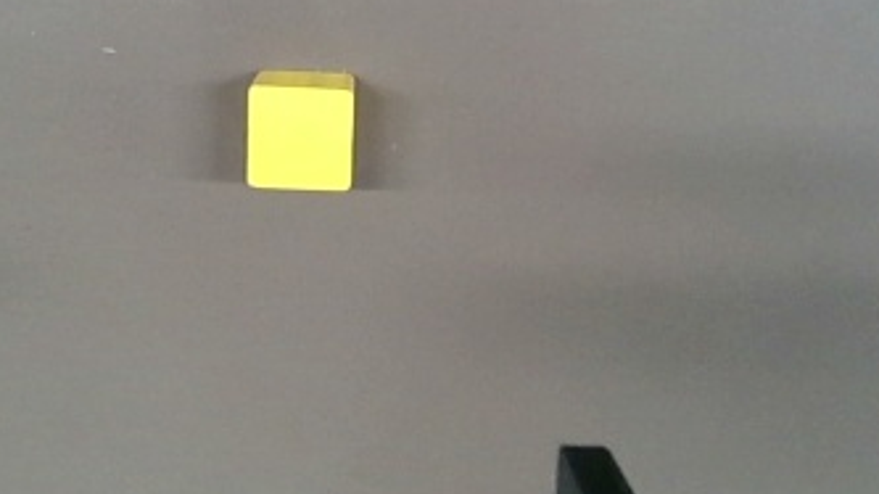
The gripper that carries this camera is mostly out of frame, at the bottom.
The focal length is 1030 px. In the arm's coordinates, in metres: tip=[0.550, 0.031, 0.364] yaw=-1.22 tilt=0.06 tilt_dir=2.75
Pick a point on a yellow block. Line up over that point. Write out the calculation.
Yellow block: pixel (302, 133)
Going straight down, the gripper lands at: (330, 119)
Offset right in the picture: about -0.013 m
Offset up in the picture: about -0.006 m
Picture right, in the arm's axes = (cos(yaw), sin(yaw)) = (cos(-1.22), sin(-1.22)) = (0.344, -0.939)
Picture up, in the arm's axes = (-sin(yaw), cos(yaw)) = (0.939, 0.344)
Move = offset right * picture right + offset up * picture up = -0.013 * (0.344, -0.939) + (-0.006) * (0.939, 0.344) = (-0.010, 0.010) m
New position = tip + move = (0.550, 0.031) + (-0.010, 0.010) = (0.540, 0.041) m
Distance to move = sqrt((-0.010)^2 + 0.010^2) = 0.014 m
Lined up already (within 0.02 m)? 0.014 < 0.02, so yes
